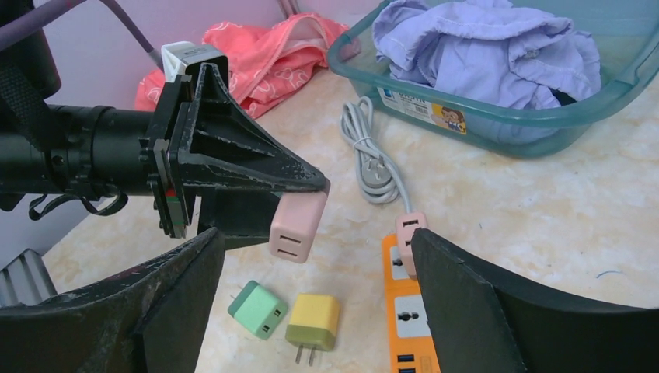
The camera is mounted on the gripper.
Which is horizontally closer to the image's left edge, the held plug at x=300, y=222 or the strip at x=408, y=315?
The held plug.
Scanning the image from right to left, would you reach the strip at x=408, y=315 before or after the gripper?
Before.
